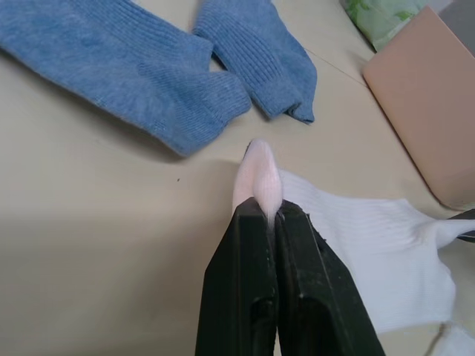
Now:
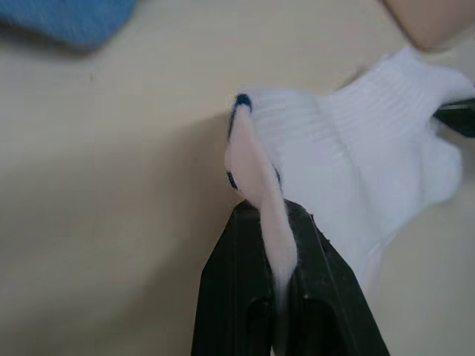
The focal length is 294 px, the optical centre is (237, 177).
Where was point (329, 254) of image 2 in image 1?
on the gripper
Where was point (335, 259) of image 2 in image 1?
on the gripper
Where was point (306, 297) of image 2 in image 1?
on the gripper
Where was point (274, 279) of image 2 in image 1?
on the gripper
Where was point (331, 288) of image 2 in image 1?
on the gripper
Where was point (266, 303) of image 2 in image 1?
on the gripper
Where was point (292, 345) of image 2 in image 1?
on the gripper
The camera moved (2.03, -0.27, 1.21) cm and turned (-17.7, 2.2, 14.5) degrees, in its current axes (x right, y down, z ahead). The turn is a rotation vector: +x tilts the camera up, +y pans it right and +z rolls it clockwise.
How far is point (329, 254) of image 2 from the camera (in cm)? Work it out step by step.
Match in image 1: it moves with the camera, so can't triangulate
Depth ~ 6.4 cm
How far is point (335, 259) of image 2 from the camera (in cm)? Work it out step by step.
Match in image 1: it moves with the camera, so can't triangulate
Depth ~ 6.3 cm
